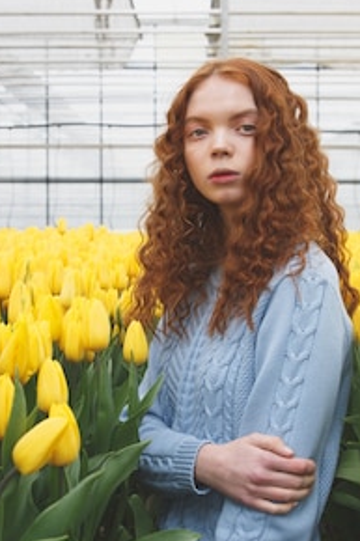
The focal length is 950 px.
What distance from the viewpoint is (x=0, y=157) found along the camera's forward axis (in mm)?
16802

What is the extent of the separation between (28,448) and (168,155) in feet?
2.81

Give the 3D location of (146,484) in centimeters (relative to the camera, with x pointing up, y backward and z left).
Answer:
(-35, -154, 5)

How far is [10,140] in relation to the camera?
55.1 ft

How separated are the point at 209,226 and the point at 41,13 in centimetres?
992

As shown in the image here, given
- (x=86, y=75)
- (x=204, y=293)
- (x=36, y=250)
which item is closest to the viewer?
(x=204, y=293)

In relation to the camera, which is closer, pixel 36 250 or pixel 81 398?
pixel 81 398

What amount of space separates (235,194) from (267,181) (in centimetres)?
6

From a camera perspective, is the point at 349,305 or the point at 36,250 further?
the point at 36,250

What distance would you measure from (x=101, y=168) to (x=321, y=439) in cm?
1537

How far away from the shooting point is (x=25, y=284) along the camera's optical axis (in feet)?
6.63

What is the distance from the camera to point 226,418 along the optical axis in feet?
5.03

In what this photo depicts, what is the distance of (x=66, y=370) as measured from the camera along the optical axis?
5.50 ft

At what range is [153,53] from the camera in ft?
53.4

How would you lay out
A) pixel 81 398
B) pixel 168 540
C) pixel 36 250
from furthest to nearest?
pixel 36 250
pixel 81 398
pixel 168 540

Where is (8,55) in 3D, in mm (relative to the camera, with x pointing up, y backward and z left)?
(3469, -15330, 2764)

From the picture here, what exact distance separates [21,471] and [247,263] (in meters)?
0.62

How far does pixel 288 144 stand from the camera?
5.21ft

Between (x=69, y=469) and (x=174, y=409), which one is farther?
(x=174, y=409)

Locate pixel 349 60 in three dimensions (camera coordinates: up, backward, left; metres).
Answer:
(3.09, -14.00, -2.50)

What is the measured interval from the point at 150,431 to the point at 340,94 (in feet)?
52.5

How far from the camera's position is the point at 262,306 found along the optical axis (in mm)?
1510

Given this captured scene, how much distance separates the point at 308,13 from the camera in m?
10.7
